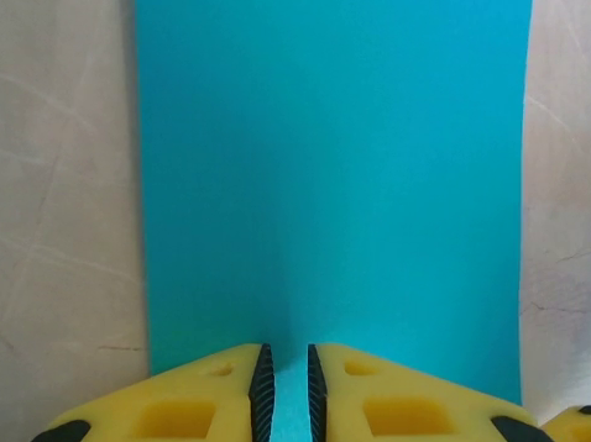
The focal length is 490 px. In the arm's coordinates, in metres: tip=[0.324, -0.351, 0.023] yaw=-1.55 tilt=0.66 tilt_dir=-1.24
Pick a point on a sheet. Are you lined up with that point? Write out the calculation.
Sheet: at (334, 158)
Spot straight below the gripper: (281, 362)
Offset right in the image ~ 0.012 m
Offset up in the image ~ 0.039 m
Image right, in the arm's axes = (cos(yaw), sin(yaw)) = (cos(-1.55), sin(-1.55)) = (0.021, -1.000)
Image up, in the arm's axes = (-sin(yaw), cos(yaw)) = (1.000, 0.021)
Move = offset right * image right + offset up * image up = 0.012 * (0.021, -1.000) + 0.039 * (1.000, 0.021) = (0.039, -0.011) m
Goal = tip + move = (0.324, -0.351) + (0.039, -0.011) = (0.363, -0.362) m
Distance to move = sqrt(0.039**2 + (-0.011)**2) = 0.041 m
Lined up (within 0.02 m)? 0.041 >= 0.02, so no
